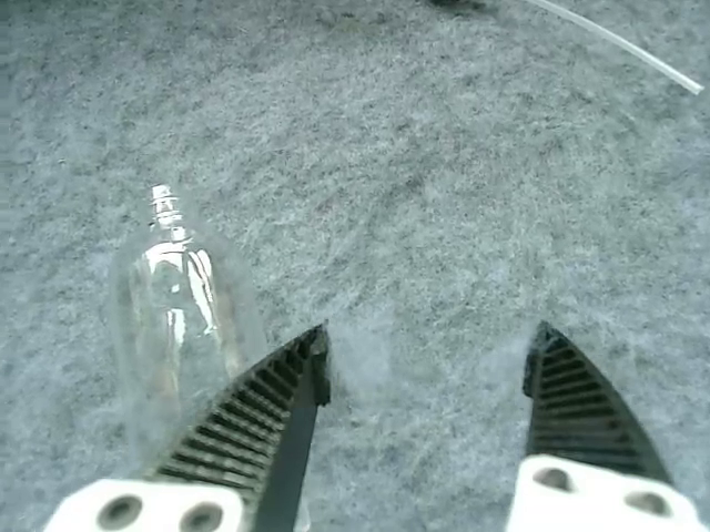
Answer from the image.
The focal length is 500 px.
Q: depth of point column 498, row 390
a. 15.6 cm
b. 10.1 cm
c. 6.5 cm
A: a
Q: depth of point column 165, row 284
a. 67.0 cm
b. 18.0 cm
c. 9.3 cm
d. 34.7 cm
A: b
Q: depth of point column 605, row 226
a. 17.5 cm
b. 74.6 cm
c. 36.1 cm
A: a
